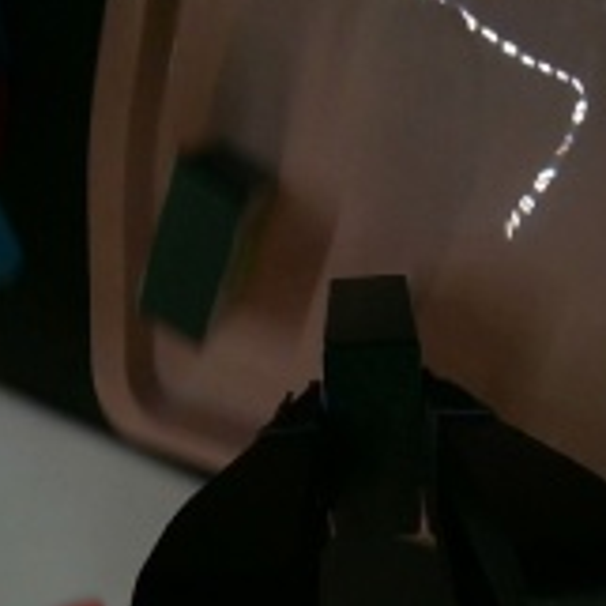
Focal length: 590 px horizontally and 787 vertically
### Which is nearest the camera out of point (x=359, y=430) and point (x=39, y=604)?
point (x=359, y=430)

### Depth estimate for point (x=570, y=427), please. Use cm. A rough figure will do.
19

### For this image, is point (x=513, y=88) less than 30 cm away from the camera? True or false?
true

